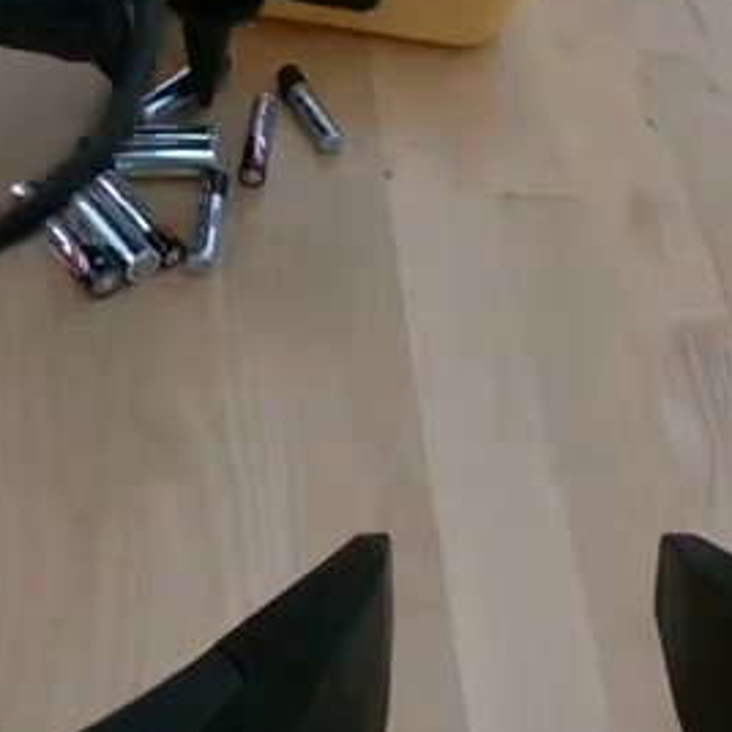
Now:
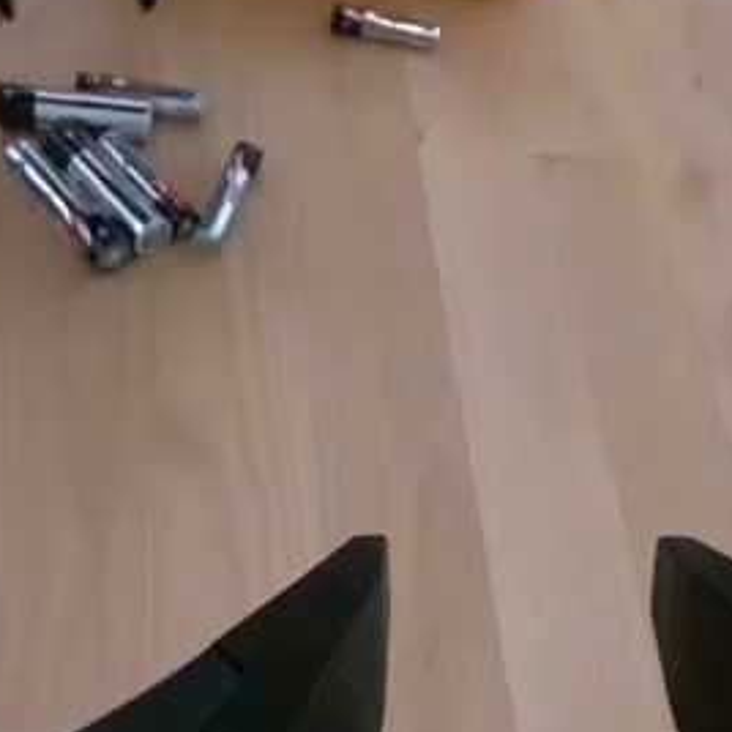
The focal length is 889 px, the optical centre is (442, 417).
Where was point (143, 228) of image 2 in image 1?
[134, 258]
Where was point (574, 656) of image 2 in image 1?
[523, 646]
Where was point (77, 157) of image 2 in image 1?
[78, 192]
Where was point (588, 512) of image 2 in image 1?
[538, 516]
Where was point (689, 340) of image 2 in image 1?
[635, 361]
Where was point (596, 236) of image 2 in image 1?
[551, 266]
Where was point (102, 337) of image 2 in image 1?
[95, 356]
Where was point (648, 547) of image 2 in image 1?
[593, 549]
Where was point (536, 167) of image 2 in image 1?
[496, 204]
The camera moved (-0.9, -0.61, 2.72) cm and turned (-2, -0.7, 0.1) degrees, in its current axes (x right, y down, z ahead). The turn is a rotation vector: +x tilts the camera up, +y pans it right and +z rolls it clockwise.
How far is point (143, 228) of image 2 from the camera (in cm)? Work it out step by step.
Match in image 1: (134, 258)
Lens distortion: small
Corrected for the turn = (134, 258) rotated by (2, 0.7, -0.1) degrees = (144, 227)
Disparity in x = 144 - 143 = 1 px, too small to triangulate
Depth ≈ 27.6 cm
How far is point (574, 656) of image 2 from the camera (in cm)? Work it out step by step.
Match in image 1: (523, 646)
Lens distortion: small
Corrected for the turn = (523, 646) rotated by (2, 0.7, -0.1) degrees = (534, 613)
Disparity in y = 613 - 656 = -43 px
Pixels from centre = 613 - 417 = 196 px
Depth = (focal length · move down - pixels from centre · move ahead) / disparity = (889 · (-0.61) - 196 · 2.72) / (-43) = (-542.29 - 533.12) / (-43) = -1075.41 / (-43) = 25.0 cm
